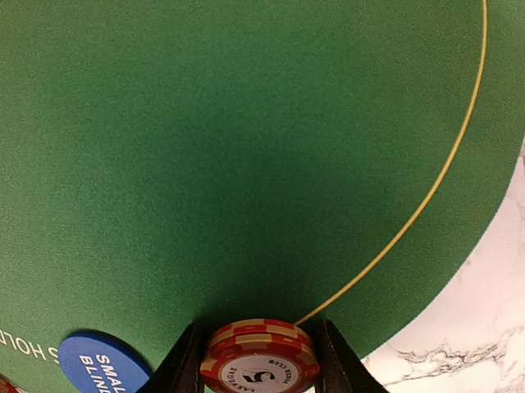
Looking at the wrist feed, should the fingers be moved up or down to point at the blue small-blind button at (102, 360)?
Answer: down
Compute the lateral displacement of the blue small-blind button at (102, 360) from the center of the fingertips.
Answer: left: 6.4 cm
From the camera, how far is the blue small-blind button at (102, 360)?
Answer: about 9.1 cm
